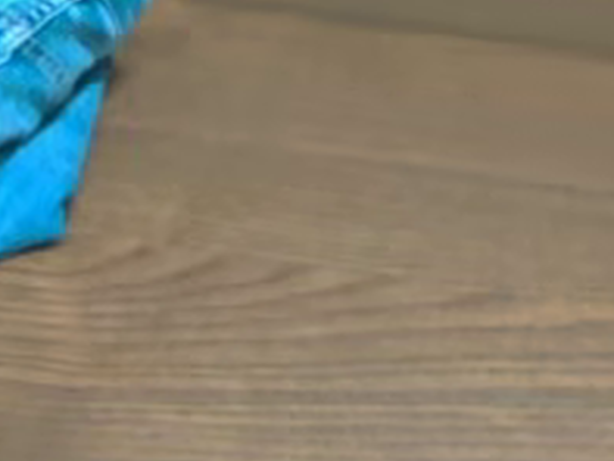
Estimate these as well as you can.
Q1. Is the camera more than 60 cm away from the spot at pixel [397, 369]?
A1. No

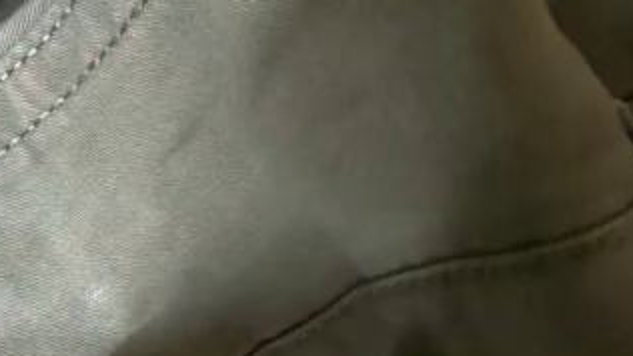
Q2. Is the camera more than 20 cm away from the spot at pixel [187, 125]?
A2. No

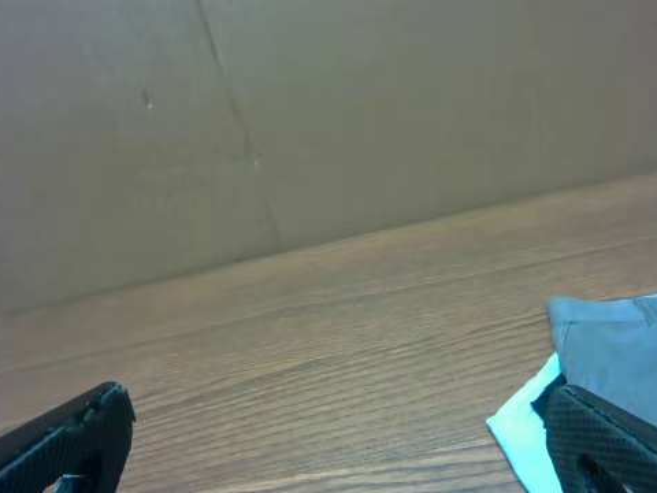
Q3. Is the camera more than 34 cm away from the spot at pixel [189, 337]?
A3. Yes

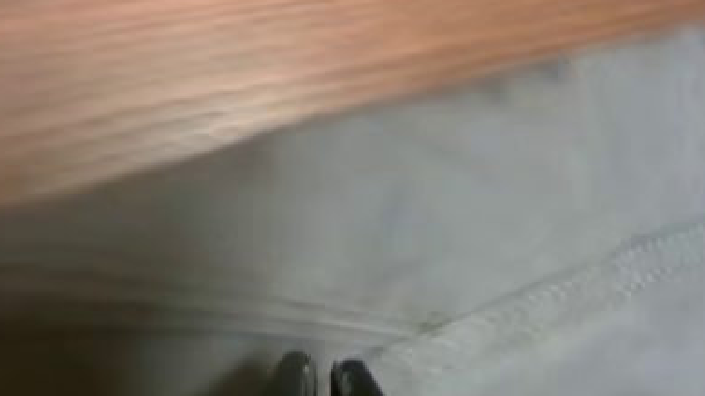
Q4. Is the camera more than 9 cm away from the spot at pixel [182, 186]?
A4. Yes

